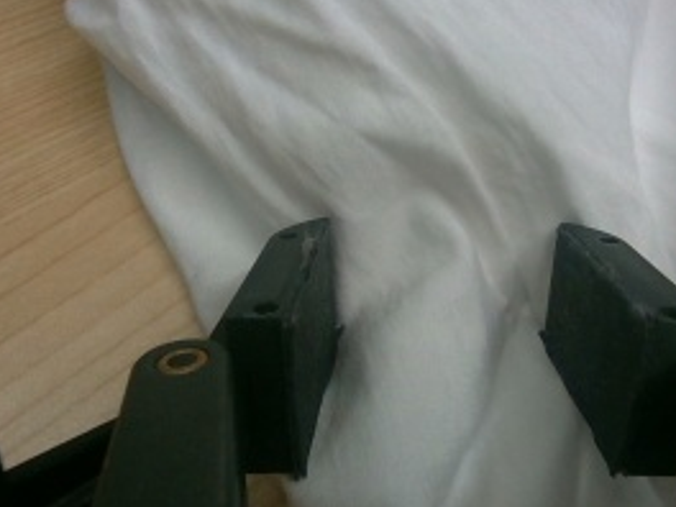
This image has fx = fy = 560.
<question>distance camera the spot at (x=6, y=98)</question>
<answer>The spot at (x=6, y=98) sits about 14.1 cm away.</answer>
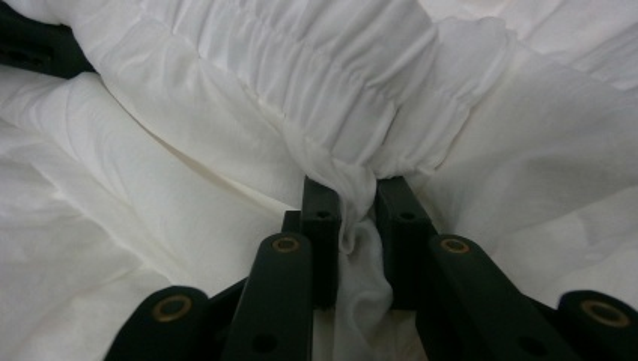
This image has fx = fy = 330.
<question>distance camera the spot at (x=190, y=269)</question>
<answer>The spot at (x=190, y=269) sits about 10.5 cm away.</answer>
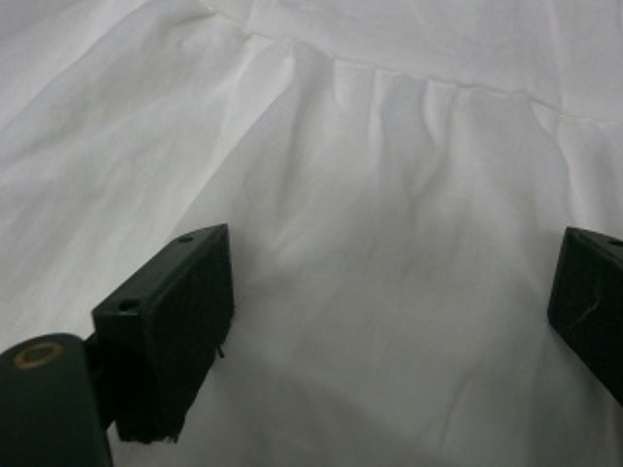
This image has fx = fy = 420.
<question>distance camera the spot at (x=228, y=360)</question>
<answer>The spot at (x=228, y=360) sits about 11.0 cm away.</answer>
